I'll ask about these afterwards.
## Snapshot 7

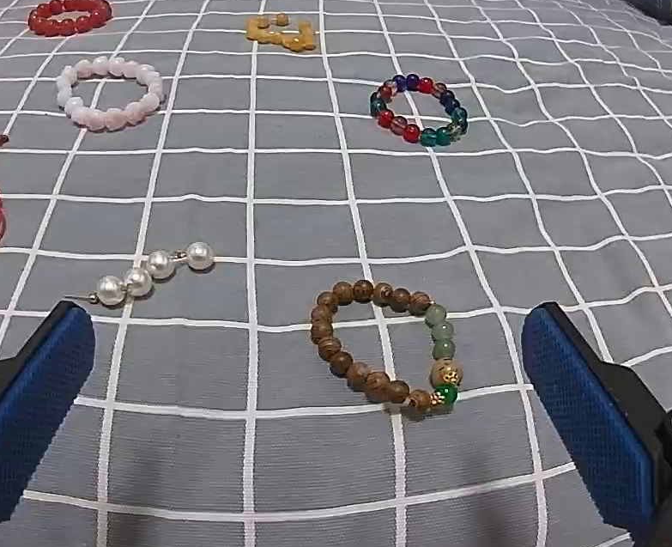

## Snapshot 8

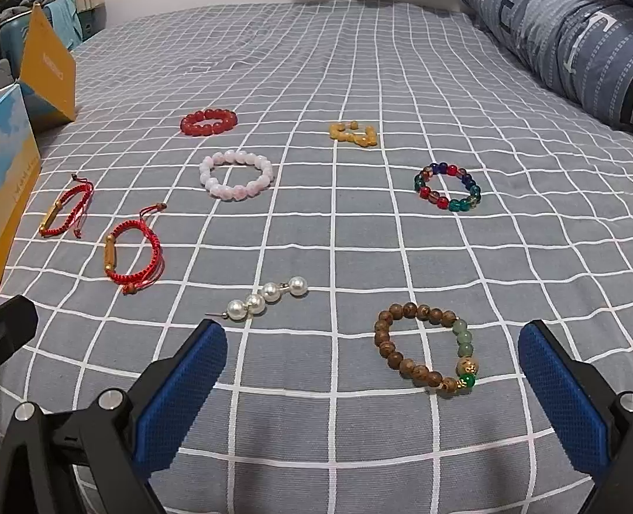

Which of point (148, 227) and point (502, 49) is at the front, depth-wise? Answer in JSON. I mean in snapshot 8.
{"value": "point (148, 227)"}
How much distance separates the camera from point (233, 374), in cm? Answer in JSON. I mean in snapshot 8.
{"value_cm": 18.2}
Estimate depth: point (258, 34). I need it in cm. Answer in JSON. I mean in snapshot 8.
{"value_cm": 86.7}
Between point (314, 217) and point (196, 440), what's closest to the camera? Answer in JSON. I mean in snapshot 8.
{"value": "point (196, 440)"}
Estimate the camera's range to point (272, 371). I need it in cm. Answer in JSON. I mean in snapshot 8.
{"value_cm": 18.4}
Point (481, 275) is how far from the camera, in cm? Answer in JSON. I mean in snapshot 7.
{"value_cm": 23.2}
